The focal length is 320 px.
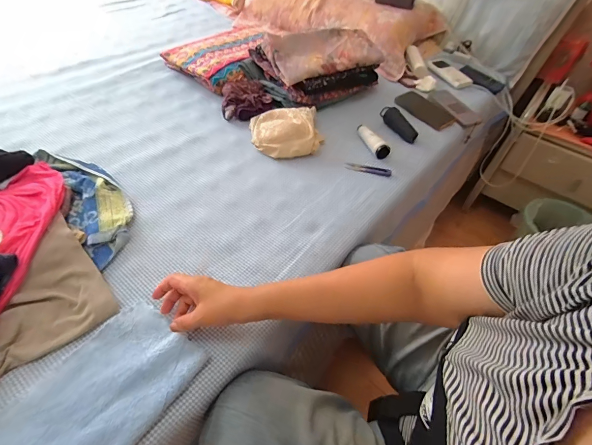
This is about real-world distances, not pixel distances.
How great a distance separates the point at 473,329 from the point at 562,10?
124.2cm

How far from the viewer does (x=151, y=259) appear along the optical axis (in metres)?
0.522

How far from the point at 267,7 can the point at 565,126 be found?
108.9 cm

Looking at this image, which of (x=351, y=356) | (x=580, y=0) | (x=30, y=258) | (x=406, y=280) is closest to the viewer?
(x=406, y=280)

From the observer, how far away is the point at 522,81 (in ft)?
3.823

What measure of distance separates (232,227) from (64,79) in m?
0.649

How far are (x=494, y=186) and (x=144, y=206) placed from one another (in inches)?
47.98

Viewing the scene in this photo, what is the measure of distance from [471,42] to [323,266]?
1039 millimetres

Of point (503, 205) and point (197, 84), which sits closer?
point (197, 84)

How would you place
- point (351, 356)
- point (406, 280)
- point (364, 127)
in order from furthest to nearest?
point (351, 356) → point (364, 127) → point (406, 280)

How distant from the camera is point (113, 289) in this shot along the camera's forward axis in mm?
472

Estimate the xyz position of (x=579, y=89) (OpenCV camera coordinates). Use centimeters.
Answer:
(104.6, -49.0, 117.3)

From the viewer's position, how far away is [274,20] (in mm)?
1171

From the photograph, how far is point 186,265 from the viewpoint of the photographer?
1.734 feet

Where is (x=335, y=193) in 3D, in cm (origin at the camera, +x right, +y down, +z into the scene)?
(8.3, -6.1, 67.5)

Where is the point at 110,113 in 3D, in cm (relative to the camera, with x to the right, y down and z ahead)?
(-44.8, -26.2, 77.0)

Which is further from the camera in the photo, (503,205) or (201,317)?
(503,205)

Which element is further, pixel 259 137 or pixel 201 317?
pixel 259 137

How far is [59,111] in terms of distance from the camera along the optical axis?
737mm

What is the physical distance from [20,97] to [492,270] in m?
1.004

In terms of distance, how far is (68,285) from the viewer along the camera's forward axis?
0.460 meters

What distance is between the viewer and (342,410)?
1.502ft

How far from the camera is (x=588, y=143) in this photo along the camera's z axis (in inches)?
39.28
